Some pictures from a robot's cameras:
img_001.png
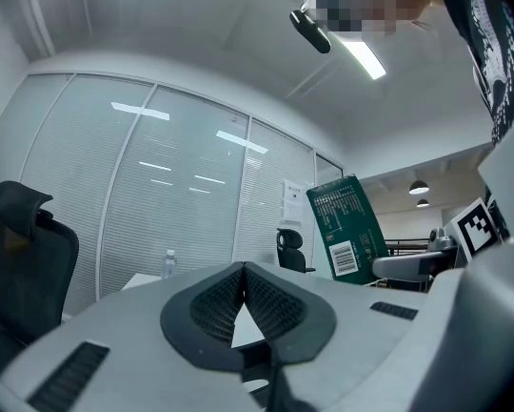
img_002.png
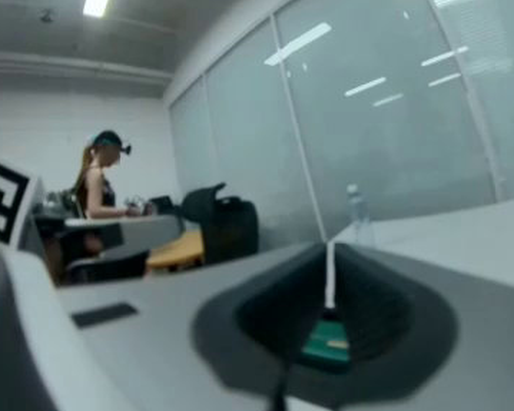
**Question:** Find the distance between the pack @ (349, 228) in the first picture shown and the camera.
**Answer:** That's 0.20m.

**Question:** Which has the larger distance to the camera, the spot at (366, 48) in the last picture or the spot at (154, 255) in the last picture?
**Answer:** The spot at (154, 255) in the last picture is further away.

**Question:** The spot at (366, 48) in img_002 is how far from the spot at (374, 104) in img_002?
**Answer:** I'd say 0.35m.

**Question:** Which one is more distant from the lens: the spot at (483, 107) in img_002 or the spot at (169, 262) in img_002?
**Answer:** I'd go with the spot at (169, 262) in img_002.

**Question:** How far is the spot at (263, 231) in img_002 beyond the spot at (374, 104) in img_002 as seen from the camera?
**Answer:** The gap is 0.99m.

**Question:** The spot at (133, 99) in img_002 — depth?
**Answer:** Roughly 2.88m from the viewpoint.

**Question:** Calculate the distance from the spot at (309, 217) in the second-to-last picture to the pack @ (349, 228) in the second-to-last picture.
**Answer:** The distance is about 1.66m.

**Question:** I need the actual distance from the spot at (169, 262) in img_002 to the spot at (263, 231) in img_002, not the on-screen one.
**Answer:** Approximately 0.82m.

